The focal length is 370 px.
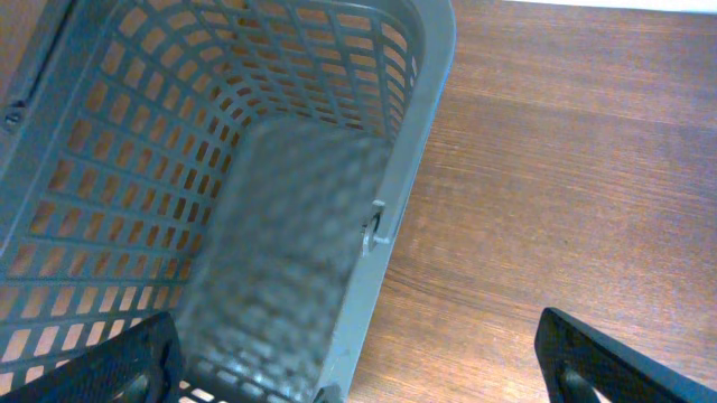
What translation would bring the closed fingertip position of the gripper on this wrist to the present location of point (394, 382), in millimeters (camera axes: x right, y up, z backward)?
(44, -182, -339)

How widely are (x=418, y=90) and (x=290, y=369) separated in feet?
1.212

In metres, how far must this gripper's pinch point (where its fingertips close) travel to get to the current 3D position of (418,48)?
0.188

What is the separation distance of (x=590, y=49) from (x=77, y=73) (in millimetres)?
564

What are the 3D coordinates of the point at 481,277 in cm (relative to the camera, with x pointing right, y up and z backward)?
(14.8, -9.0, -43.9)

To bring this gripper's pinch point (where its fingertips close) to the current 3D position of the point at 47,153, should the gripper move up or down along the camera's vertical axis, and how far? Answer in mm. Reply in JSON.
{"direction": "up", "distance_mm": 72}

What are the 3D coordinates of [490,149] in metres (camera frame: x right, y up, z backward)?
(0.169, 0.068, -0.468)

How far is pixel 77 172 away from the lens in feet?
1.005

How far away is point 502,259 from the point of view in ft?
1.439

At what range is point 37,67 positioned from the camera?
26.8 cm

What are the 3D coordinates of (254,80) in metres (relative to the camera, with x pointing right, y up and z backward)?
(-0.124, 0.145, -0.430)

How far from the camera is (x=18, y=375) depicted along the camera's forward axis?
0.303 meters

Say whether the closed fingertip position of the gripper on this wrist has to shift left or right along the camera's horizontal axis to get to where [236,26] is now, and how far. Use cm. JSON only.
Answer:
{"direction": "left", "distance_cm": 11.2}

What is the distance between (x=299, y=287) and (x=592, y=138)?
406mm

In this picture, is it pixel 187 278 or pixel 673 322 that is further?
pixel 187 278

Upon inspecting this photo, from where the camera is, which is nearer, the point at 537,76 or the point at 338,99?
the point at 338,99

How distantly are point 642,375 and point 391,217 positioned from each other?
0.434 feet

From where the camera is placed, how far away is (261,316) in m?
0.456

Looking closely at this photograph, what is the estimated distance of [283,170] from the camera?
49.0cm

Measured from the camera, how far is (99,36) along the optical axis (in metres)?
0.292

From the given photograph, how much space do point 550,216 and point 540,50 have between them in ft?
0.736

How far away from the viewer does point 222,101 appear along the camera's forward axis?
0.443 m

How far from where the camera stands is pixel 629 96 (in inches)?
17.59

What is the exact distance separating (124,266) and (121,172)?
11.3 centimetres

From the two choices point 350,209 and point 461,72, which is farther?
point 461,72
